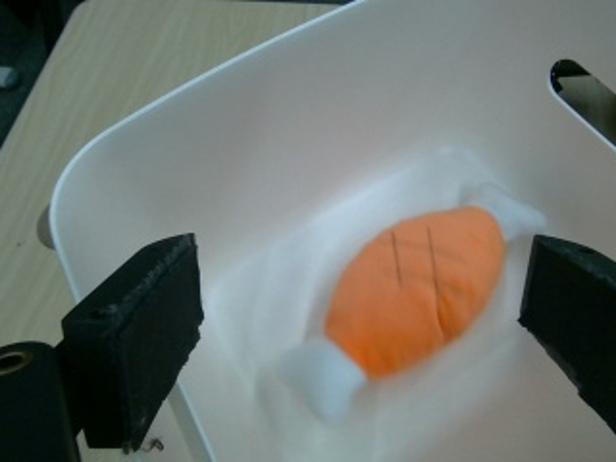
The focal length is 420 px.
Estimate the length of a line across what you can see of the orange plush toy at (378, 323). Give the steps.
Real span ≈ 18.7 cm
Edges: (303, 399), (507, 195)
Span in the image = √((507 − 303)² + (399 − 195)²) = 288 px
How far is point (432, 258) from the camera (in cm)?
24.6
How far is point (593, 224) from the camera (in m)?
0.24
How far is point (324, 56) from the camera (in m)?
0.20
